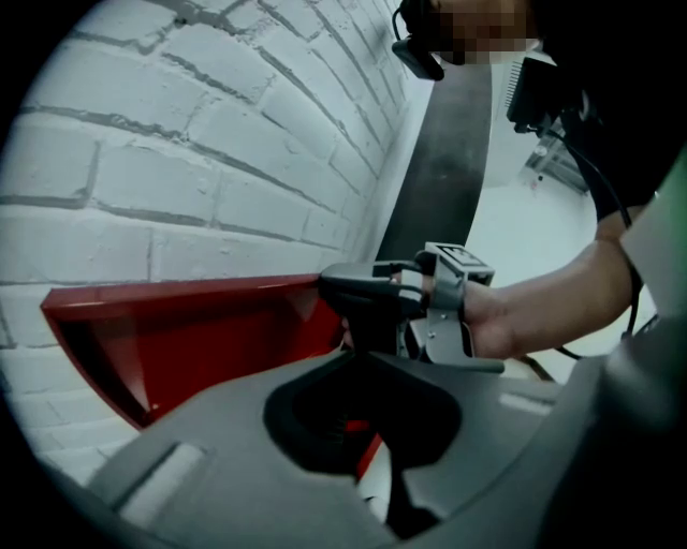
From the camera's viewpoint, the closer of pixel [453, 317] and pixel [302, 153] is pixel [453, 317].
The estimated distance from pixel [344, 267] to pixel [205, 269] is 149 mm.
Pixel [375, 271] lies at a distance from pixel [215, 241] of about 167 mm.
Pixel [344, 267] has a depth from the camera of 157 mm.
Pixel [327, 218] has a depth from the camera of 274 mm.
